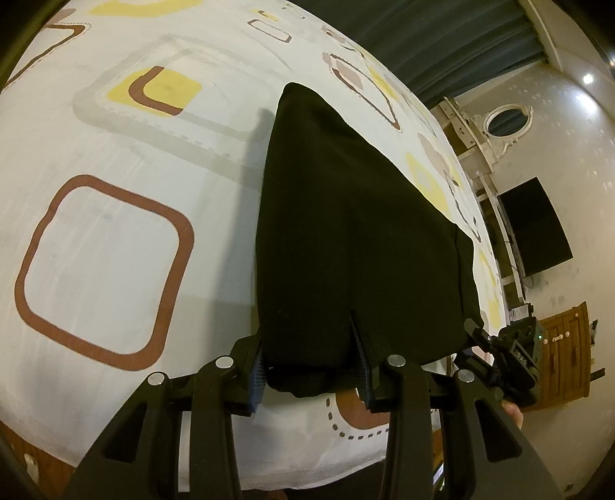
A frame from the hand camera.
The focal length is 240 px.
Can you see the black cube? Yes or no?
No.
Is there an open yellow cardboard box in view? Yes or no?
No.
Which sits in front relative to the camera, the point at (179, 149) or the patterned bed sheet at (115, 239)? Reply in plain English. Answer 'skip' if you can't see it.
Of the two, the point at (179, 149) and the patterned bed sheet at (115, 239), the one nearest the camera is the patterned bed sheet at (115, 239).
